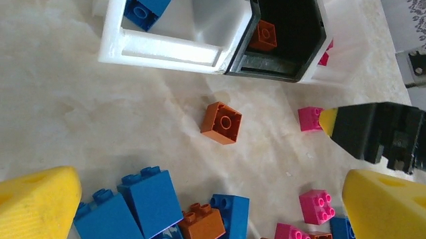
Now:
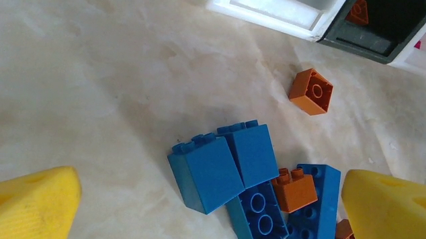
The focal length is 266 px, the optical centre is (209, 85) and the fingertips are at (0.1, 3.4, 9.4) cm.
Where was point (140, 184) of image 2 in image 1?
out of view
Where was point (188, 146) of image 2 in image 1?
[82, 209]
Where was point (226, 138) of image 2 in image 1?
[123, 194]
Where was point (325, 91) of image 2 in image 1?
[234, 121]
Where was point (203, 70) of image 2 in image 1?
[105, 120]
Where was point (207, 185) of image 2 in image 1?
out of view
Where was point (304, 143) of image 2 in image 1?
[219, 172]
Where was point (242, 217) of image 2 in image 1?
out of view
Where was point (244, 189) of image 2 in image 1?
out of view
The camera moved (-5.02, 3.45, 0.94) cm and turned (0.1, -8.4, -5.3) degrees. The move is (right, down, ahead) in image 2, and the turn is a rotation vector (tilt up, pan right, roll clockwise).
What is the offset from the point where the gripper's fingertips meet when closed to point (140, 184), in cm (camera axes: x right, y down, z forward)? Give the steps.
Match in image 1: out of view, so can't triangulate
Estimated depth ≈ 17.3 cm
Right of the camera = (x - centre x) × depth / focal length = (140 - 209) × 17.3 / 266 = -4.5 cm
Down from the camera = (y - centre y) × depth / focal length = (184 - 85) × 17.3 / 266 = 6.4 cm
Offset = (right, down, depth) - fingertips = (-4.5, 6.4, 17.3) - (0.1, 3.4, 9.4) = (-4.6, 3.0, 7.9) cm
Between the fingers? no
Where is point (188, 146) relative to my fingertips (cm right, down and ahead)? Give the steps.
Match in image 1: (82, 209)
Lens distortion: small
With the camera's turn undone = (82, 209) rotated by (-0.1, 8.4, 5.3) degrees = (117, 192)
Shift in x = 117 - 188 = -71 px
Pixels from centre = 117 - 209 = -92 px
Depth = (focal length × move right - pixels from centre × move ahead) / shift = (266 × (-5.02) - (-92) × 0.94) / (-71) = (-1335.32 - (-86.48)) / (-71) = -1248.84 / (-71) = 17.6 cm
Right of the camera = (x - centre x) × depth / focal length = (188 - 209) × 17.6 / 266 = -1.4 cm
Down from the camera = (y - centre y) × depth / focal length = (146 - 85) × 17.6 / 266 = 4.0 cm
Offset = (right, down, depth) - fingertips = (-1.4, 4.0, 17.6) - (0.1, 3.4, 9.4) = (-1.5, 0.6, 8.2) cm
Between the fingers? no
